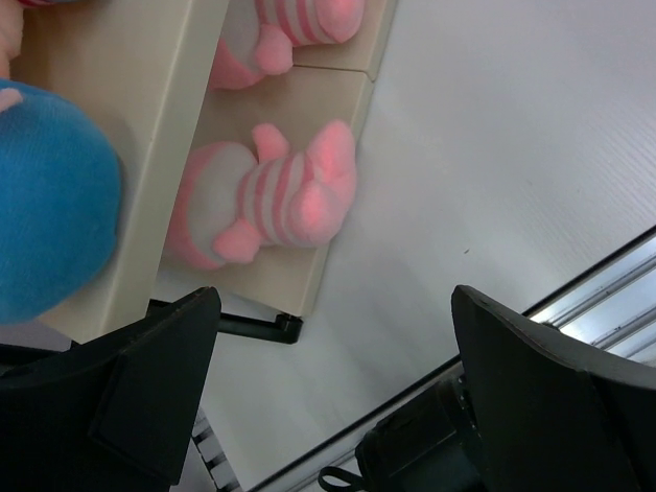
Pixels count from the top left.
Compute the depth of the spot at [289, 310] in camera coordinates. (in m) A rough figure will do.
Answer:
0.37m
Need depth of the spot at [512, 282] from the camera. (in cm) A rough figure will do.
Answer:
33cm
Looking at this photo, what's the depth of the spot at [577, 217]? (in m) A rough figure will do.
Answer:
0.32m
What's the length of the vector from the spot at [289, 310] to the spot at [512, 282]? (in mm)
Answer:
191mm
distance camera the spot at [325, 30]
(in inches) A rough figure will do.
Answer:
13in
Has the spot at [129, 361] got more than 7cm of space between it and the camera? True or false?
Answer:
True
